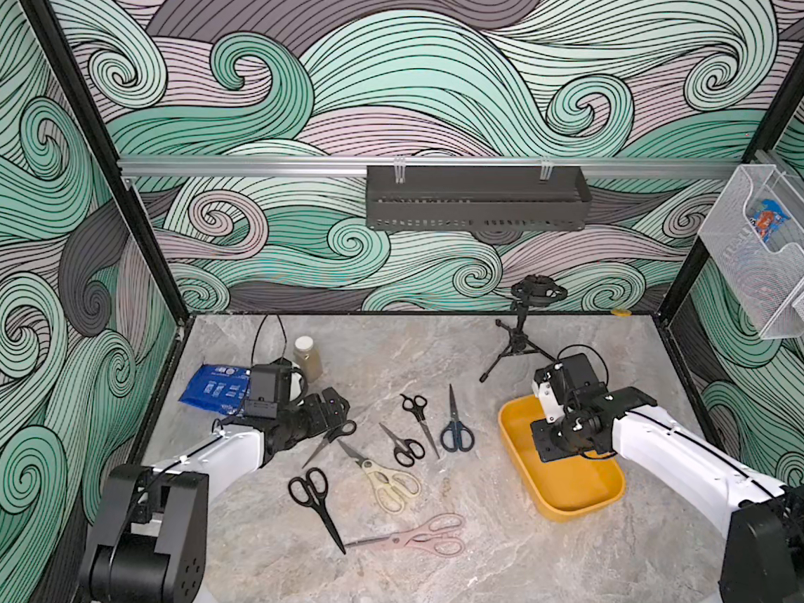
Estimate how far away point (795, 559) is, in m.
0.475
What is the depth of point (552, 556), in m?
0.870
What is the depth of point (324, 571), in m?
0.851
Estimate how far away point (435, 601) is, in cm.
82.3
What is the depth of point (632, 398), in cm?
64.1
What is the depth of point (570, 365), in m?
0.712
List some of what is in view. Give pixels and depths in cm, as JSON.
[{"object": "pink scissors", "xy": [432, 535], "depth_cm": 88.5}, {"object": "large black scissors", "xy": [311, 491], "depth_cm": 94.0}, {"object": "cream kitchen scissors", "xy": [390, 487], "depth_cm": 93.8}, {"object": "black mini tripod", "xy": [535, 289], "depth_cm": 88.6}, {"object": "small spice bottle", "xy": [309, 359], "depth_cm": 104.8}]
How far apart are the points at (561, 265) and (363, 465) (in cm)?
64.4
